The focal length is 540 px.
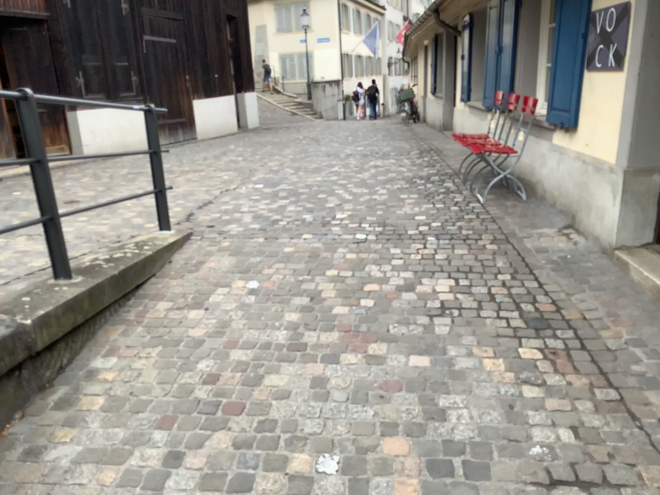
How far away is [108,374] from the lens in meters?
2.54

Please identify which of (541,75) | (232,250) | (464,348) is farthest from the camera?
(541,75)

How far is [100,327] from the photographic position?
298 centimetres

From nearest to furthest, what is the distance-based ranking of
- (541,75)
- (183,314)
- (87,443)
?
(87,443), (183,314), (541,75)

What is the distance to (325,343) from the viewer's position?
8.94ft

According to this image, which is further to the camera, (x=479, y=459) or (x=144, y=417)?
(x=144, y=417)

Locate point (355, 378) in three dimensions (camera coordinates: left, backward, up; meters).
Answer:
(-0.14, -2.42, -0.59)

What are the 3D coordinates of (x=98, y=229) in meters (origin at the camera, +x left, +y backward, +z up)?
(1.91, -4.55, 0.15)

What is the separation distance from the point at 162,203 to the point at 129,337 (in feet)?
5.49

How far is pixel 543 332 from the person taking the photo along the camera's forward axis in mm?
2709

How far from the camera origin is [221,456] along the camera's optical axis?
200 centimetres

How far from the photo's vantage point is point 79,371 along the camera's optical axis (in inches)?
101

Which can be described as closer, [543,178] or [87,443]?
[87,443]

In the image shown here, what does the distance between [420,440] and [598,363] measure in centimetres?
98

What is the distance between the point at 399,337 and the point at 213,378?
94 centimetres

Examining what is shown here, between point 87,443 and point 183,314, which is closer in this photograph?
point 87,443

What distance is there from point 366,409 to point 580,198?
249 cm

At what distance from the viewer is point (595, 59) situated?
140 inches

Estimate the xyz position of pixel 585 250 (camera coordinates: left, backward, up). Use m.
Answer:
(-1.75, -3.61, -0.02)

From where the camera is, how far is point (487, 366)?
246 cm

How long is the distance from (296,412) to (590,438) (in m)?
1.12

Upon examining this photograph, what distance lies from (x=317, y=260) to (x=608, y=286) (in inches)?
72.0

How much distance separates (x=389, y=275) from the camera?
3.48 metres
